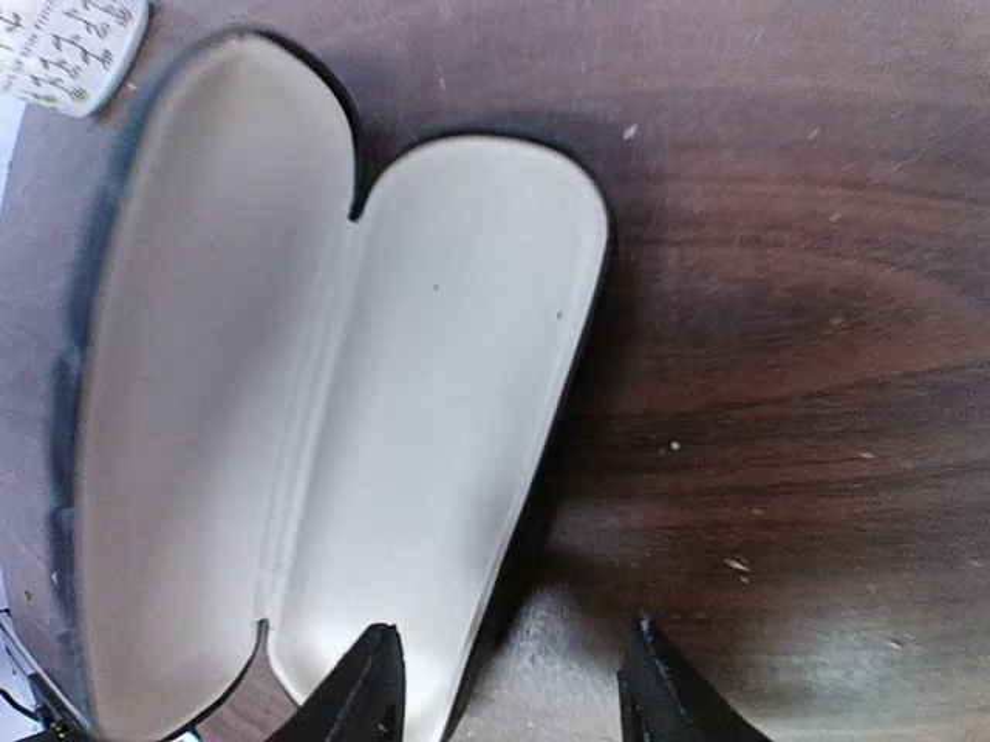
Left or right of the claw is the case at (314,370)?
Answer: left
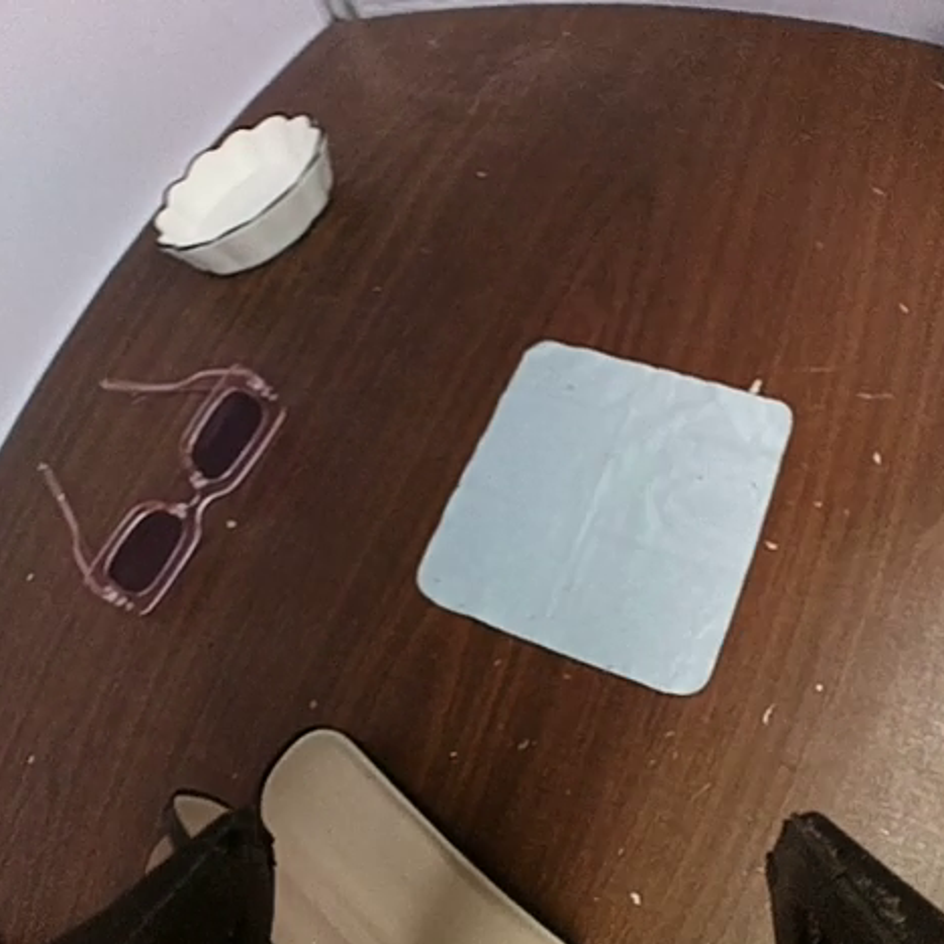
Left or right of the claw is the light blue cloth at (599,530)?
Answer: right
